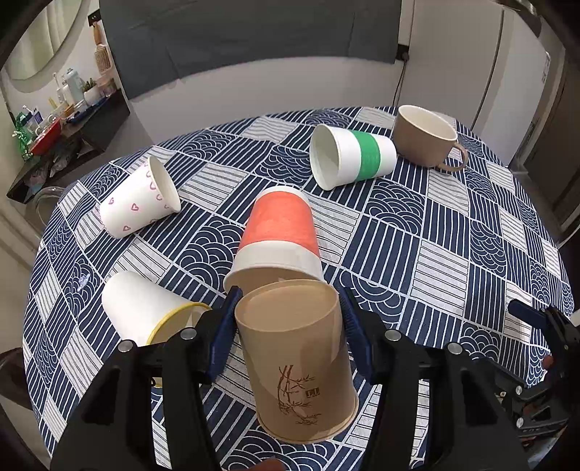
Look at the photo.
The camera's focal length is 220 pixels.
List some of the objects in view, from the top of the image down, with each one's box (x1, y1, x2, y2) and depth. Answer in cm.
1. brown ceramic mug: [392, 105, 469, 172]; 24.1 cm
2. green and white cup: [310, 124, 397, 191]; 20.7 cm
3. white heart-print cup: [100, 156, 181, 238]; 19.6 cm
4. orange and white cup: [224, 186, 324, 295]; 14.4 cm

